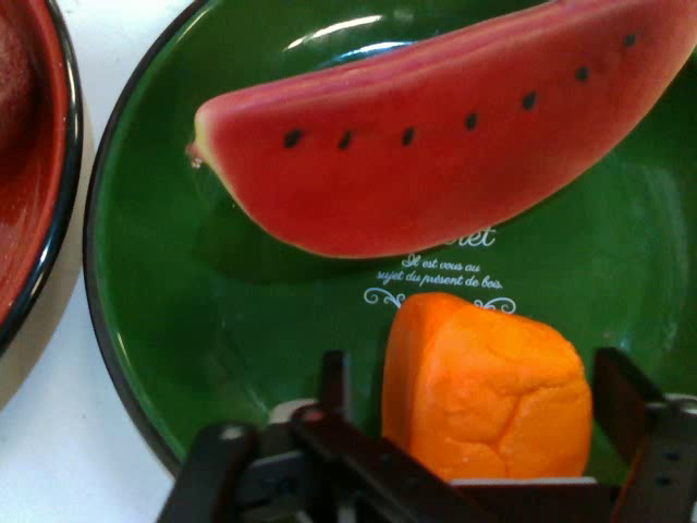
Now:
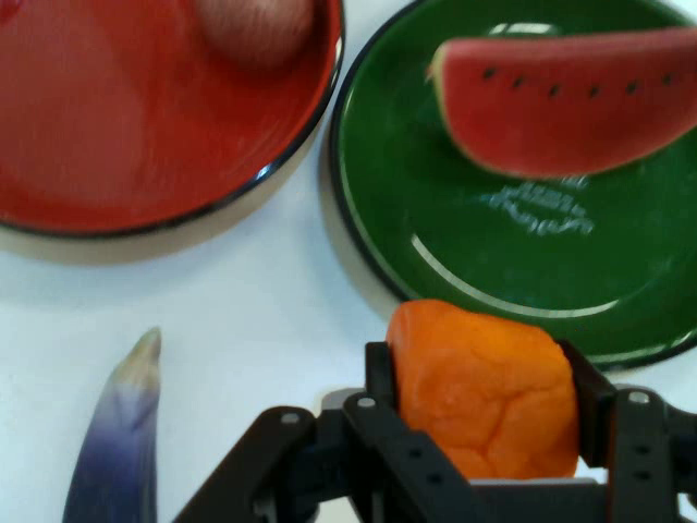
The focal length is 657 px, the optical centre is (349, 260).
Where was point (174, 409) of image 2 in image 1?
out of view
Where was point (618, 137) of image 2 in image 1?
[524, 171]
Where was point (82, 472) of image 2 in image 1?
out of view
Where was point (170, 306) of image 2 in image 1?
out of view
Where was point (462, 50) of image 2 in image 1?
[232, 105]
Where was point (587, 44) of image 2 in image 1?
[443, 48]
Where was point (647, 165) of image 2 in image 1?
[573, 189]
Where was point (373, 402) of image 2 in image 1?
on the gripper
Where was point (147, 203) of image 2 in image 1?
out of view
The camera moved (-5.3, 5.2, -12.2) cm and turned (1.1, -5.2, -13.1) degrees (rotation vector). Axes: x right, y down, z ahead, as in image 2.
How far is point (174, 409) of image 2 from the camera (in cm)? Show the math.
In image 1: out of view, so can't triangulate
Depth ≈ 31.7 cm
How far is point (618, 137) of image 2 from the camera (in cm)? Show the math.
In image 1: (524, 171)
Lens distortion: small
Corrected for the turn = (524, 171) rotated by (-1.1, 5.2, 13.1) degrees = (604, 231)
Disparity in y = 231 − 137 = 94 px
Pixels from centre = 231 − 260 = -29 px
Depth = (focal length × move down − pixels from centre × move ahead) ÷ disparity = (657 × 5.2 − (-29) × (-12.2)) ÷ 94 = (3416.4 − 353.8) ÷ 94 = 3062.6 ÷ 94 = 32.6 cm
